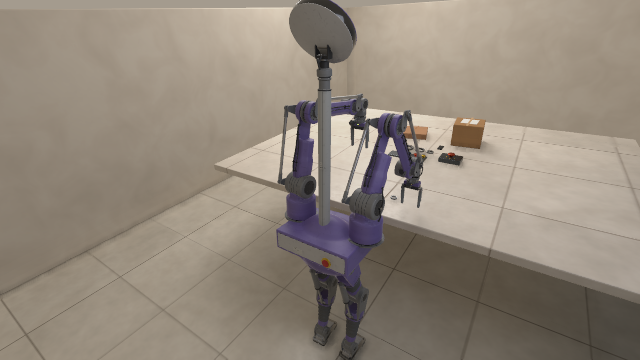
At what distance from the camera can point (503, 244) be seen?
1.450 meters

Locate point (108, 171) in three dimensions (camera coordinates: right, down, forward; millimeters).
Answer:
(-1891, -76, 2791)

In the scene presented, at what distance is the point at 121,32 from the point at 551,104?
205.07 inches

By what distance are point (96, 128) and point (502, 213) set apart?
308.6 centimetres

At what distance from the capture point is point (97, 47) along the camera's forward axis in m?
2.516

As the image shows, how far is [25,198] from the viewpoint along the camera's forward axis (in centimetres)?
235.4

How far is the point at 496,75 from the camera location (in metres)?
4.591

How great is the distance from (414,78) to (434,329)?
14.227 feet

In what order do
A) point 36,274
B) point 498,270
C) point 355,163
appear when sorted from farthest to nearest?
point 36,274
point 498,270
point 355,163

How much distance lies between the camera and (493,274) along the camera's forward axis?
232.6 centimetres

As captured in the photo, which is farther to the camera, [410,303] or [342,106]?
[410,303]

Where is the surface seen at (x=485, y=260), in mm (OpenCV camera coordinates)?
(1304, 634, 2459)

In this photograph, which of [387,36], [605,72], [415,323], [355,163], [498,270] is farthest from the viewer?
[387,36]

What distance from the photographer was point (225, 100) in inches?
144.50

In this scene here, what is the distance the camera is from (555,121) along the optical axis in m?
4.416

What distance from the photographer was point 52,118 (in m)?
2.381

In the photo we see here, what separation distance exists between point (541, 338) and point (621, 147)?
161.4cm

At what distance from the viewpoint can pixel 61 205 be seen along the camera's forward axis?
8.380 ft

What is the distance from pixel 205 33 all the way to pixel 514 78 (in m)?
4.172

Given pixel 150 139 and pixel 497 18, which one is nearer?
pixel 150 139

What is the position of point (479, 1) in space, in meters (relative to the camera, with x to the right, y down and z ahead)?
(2.222, -2.487, 4.350)

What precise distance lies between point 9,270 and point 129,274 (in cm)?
84.5

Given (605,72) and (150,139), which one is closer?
(150,139)
